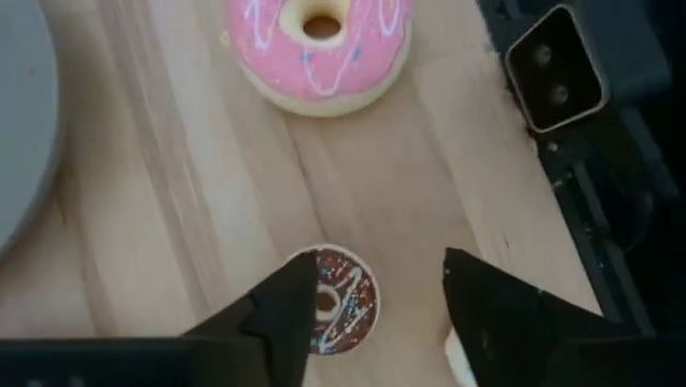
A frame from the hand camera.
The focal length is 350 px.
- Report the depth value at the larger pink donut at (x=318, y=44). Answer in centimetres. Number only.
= 15.2
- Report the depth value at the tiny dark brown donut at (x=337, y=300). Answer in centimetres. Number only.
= 15.2
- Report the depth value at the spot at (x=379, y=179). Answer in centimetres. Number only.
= 17.5
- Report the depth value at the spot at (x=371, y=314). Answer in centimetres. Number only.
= 15.1
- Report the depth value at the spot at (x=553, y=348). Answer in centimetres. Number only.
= 5.6
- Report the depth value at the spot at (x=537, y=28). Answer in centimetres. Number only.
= 14.2
